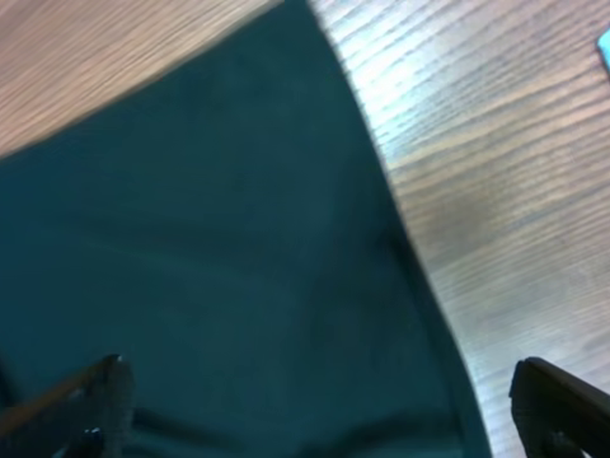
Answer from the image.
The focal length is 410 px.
[INFO] the dark fabric near x=179, y=239 forward offset from the fingertips along the approach axis: 20 centimeters
[INFO] the dark fabric near x=179, y=239 horizontal side vs hand: Left
